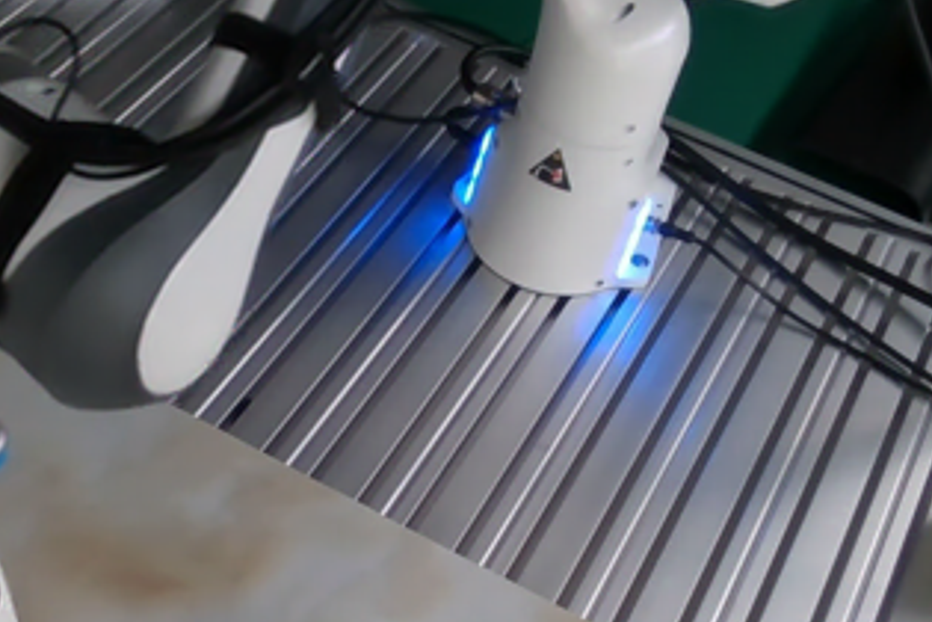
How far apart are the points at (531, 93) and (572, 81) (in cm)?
5.1
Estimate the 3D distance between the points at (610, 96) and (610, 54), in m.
0.034
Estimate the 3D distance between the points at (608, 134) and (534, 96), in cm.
6.5
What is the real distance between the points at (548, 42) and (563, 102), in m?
0.044
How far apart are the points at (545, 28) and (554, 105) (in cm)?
5.6
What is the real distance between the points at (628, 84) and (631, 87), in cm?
0.4
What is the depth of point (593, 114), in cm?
99.6
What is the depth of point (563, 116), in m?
1.009
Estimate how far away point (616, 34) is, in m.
0.951
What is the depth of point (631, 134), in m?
1.016
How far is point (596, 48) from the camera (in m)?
0.956
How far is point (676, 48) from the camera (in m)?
0.971
